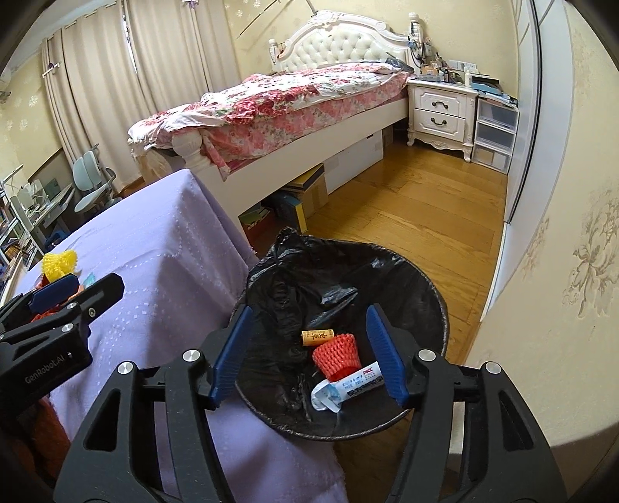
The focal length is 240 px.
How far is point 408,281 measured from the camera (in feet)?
0.958

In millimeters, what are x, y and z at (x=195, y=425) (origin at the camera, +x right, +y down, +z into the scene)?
(-29, 45, 43)

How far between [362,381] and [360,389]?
1.0cm

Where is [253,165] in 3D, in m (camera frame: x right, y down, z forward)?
(-0.208, -0.311, 0.818)

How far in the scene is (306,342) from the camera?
1.067 ft

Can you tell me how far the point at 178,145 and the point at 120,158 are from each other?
2.421 meters

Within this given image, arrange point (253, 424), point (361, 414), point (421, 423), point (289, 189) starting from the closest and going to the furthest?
point (421, 423) < point (253, 424) < point (361, 414) < point (289, 189)

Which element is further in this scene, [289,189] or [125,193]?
[125,193]

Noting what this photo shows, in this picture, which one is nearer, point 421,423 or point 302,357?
point 421,423

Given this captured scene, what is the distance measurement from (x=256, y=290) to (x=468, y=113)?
1.736 metres

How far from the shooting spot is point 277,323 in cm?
33.5

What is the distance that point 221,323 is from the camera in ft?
0.956

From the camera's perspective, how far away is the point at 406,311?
0.284 m

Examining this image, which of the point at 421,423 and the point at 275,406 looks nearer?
the point at 421,423

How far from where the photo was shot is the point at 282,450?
17.0cm

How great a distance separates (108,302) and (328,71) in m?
1.890

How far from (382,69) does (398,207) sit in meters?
0.940

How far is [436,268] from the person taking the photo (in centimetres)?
84.2

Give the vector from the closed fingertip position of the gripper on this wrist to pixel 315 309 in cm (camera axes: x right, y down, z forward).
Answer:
(0.6, 5.5, 22.9)

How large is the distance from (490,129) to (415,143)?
666 millimetres

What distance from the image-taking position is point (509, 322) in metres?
0.315

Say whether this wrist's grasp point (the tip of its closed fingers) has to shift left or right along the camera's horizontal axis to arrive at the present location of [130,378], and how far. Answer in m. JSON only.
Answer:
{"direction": "left", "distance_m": 0.061}

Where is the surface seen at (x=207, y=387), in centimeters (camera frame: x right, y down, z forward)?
(-3.2, 4.3, 6.0)

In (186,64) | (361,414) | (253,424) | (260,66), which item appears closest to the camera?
(253,424)

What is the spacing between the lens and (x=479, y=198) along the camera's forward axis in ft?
3.610

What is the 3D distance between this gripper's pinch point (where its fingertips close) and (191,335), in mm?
151

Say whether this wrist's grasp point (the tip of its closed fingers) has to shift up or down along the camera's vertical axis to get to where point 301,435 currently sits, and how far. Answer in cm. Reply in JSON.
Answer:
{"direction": "down", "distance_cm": 14.0}
